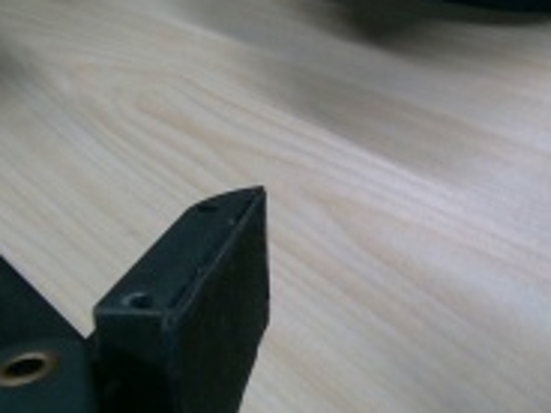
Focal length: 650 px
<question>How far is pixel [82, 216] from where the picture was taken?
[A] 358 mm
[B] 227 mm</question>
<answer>B</answer>
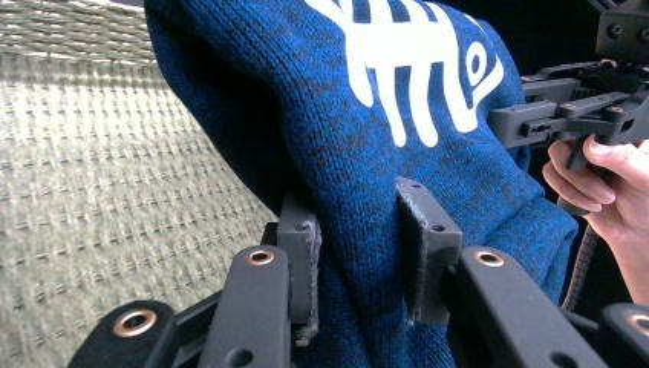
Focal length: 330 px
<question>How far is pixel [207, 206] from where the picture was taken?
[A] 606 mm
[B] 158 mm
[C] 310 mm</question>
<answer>C</answer>
